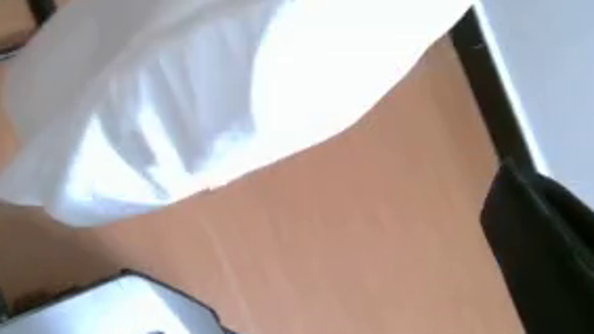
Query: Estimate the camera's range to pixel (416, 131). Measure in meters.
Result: 1.696 meters
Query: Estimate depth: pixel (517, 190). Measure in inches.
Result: 9.0 inches
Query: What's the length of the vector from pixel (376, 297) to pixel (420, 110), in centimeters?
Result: 47.0 centimeters
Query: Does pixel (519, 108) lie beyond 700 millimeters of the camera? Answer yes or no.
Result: yes
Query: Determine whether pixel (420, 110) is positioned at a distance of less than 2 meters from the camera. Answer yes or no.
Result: yes
